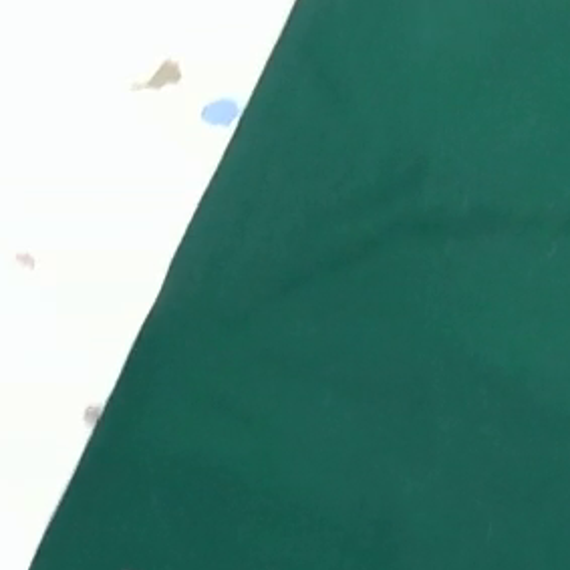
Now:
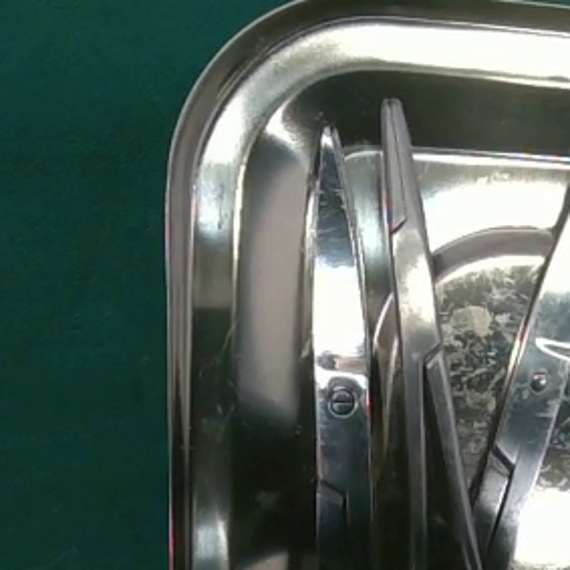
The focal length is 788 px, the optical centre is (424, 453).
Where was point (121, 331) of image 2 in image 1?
out of view
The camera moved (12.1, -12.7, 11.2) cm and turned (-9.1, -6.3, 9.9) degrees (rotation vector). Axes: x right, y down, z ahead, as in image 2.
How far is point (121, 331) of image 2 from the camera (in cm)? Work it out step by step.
Match in image 1: out of view, so can't triangulate
Estimated depth: about 14.5 cm
